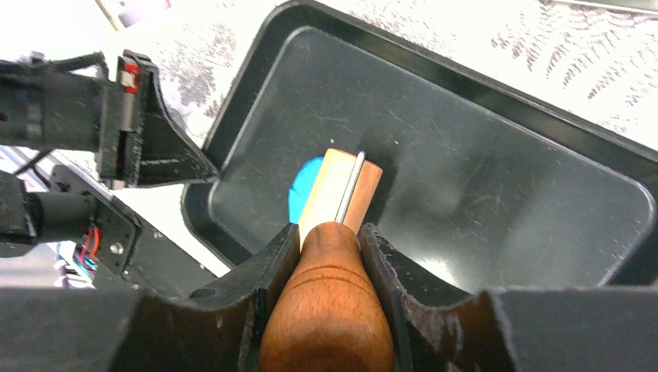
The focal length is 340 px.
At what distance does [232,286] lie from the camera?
0.263ft

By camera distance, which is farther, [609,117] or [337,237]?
[609,117]

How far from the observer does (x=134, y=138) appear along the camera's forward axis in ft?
0.835

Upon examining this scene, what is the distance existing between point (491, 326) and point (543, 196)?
0.784 feet

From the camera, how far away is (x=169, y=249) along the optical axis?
1.272 feet

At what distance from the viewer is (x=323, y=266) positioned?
0.323 feet

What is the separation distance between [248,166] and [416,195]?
0.172m

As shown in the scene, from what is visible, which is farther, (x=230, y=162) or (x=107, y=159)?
(x=230, y=162)

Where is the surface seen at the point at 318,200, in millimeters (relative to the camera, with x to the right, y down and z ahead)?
(-9, 7, 216)

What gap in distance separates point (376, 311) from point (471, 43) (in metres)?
0.250

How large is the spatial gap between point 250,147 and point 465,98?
0.680ft

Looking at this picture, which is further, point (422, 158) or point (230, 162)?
point (230, 162)

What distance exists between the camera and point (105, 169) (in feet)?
0.806

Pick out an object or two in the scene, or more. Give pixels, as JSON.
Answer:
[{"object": "dough", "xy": [306, 190]}]

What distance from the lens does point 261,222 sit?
334 mm

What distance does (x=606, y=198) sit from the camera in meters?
0.221

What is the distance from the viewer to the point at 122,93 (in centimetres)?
23.4

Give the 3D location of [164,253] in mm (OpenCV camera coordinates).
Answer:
(-196, 74, 391)
